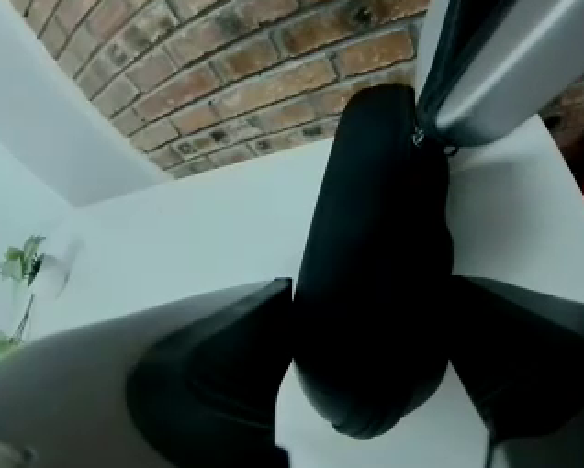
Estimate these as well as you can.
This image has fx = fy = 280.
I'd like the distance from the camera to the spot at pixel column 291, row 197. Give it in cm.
about 20.5 cm
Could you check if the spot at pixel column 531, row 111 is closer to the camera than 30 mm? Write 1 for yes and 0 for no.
0
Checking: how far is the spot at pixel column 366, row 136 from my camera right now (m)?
about 0.115 m
